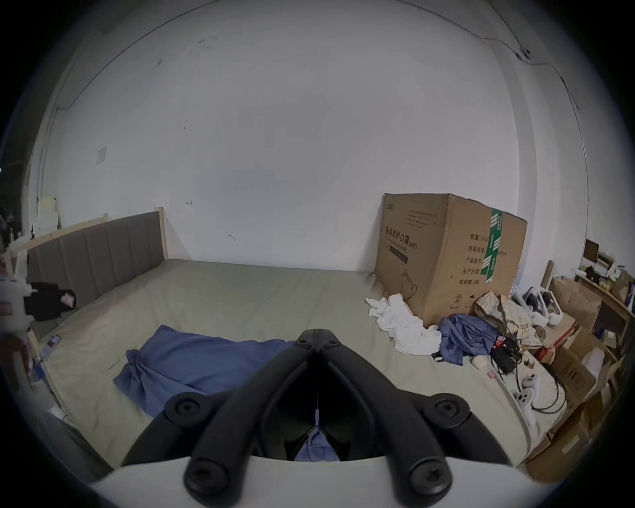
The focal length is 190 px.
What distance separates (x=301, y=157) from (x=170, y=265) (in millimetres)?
1087

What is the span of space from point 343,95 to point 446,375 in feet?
4.628

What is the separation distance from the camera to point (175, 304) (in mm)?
618

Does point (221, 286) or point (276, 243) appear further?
point (276, 243)

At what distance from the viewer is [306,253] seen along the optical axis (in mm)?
1156

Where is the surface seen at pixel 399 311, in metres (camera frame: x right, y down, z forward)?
(0.310, 0.214, 0.652)

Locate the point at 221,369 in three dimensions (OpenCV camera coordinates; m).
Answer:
(-0.244, 0.292, 0.380)

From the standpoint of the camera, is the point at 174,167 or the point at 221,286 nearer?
the point at 221,286

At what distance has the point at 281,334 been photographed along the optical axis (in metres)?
0.561

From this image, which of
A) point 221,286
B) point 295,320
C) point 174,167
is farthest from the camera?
point 174,167

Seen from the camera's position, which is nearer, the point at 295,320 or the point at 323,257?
the point at 295,320

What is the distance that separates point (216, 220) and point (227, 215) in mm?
93

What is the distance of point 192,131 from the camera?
905mm

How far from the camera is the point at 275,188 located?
1043mm

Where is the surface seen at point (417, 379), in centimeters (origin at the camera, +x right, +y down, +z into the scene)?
(26.8, 33.6, 38.7)

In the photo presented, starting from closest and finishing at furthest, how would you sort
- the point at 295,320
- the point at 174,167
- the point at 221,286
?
the point at 295,320
the point at 221,286
the point at 174,167

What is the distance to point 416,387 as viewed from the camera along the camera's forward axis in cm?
36.3

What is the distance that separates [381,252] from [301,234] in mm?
490

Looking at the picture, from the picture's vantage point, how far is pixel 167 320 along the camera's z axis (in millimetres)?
514

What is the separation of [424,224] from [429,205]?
0.234 ft

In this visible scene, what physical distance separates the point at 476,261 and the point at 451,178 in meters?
0.804

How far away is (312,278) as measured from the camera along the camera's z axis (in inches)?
39.67

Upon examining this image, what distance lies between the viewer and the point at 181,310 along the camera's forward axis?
1.929 feet
